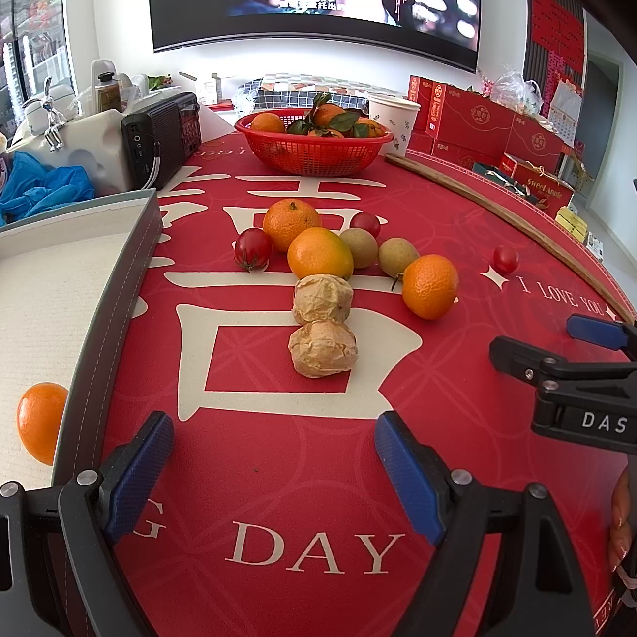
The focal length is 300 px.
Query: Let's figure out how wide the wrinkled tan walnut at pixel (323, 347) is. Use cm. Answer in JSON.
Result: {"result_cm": 2.8}
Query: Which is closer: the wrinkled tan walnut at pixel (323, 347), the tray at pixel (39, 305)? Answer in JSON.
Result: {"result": "wrinkled tan walnut"}
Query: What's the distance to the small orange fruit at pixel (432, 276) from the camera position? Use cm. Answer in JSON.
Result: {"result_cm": 13.4}
